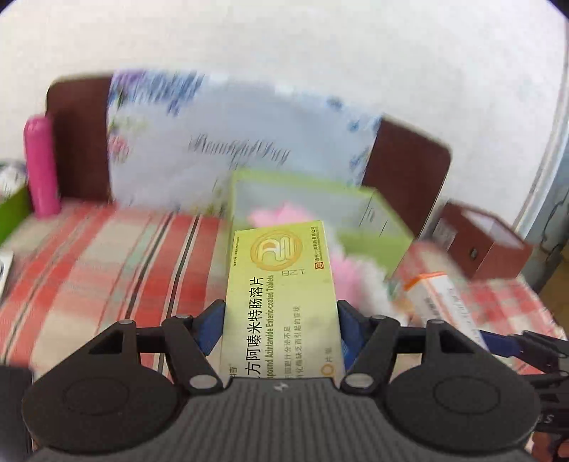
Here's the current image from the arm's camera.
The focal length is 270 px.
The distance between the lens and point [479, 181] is 545 millimeters.
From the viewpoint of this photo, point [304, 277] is 146 millimeters away.
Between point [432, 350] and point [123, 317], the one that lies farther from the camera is point [123, 317].
